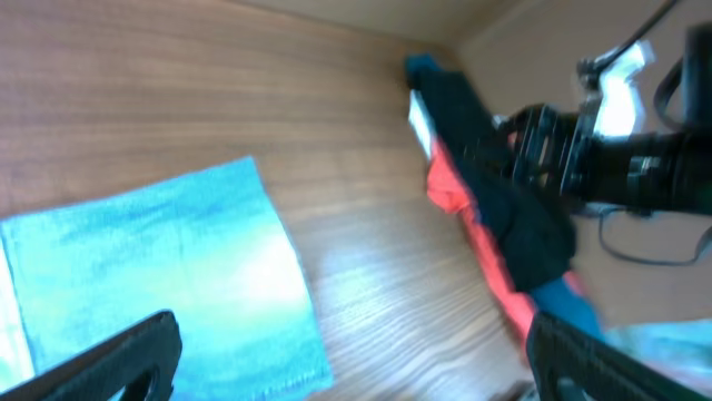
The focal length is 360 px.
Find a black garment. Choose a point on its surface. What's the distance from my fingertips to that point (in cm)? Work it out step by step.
Where the fingertips would meet: pixel (353, 329), depth ≈ 9.5 cm
Black garment: pixel (525, 217), depth ≈ 72.1 cm
Ahead = object depth − fingertip depth = 72.1 − 9.5 = 62.6 cm
Right of the fingertips ≈ 33.8 cm
Down from the fingertips ≈ -0.1 cm
Total distance = √(ahead² + right² + down²) = √(62.6² + 33.8² + (-0.1)²) = 71.1 cm
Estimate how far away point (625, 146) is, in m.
0.259
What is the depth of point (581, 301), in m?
0.744
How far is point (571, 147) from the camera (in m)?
0.268
